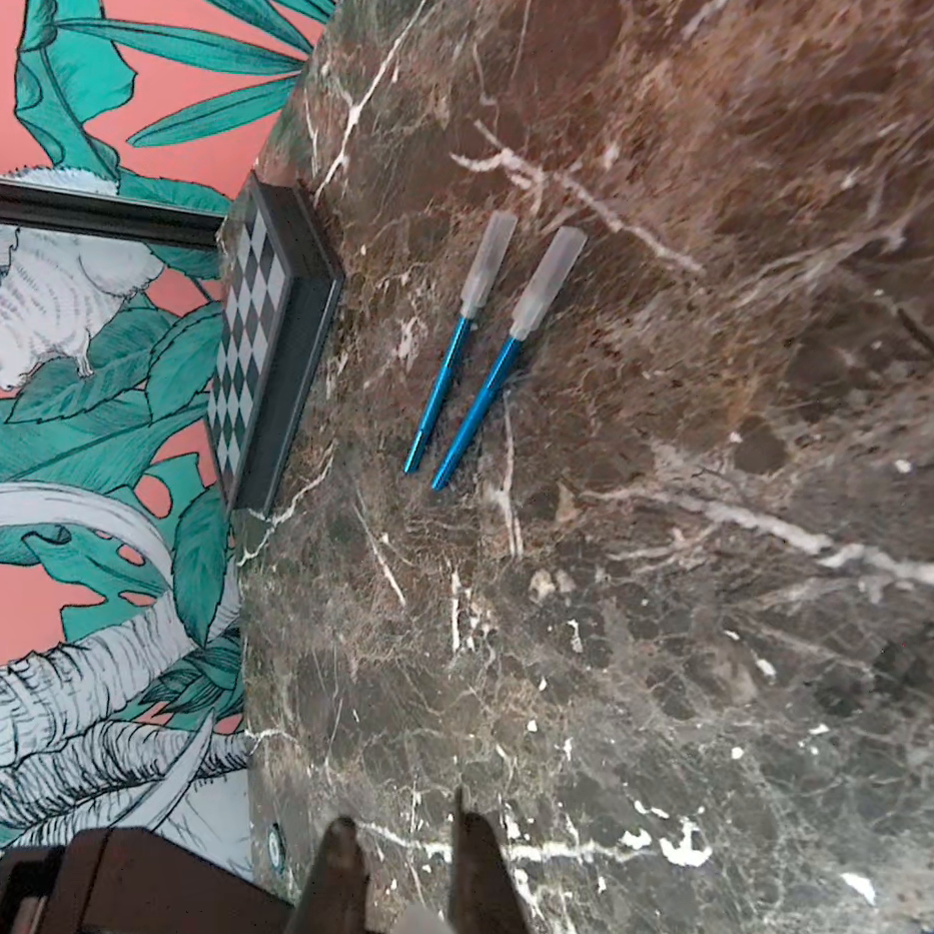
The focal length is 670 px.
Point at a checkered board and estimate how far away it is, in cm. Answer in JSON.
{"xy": [282, 275], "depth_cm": 46.0}
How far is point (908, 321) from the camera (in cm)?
16.8
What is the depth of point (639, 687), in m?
0.244
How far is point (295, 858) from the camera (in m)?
0.572
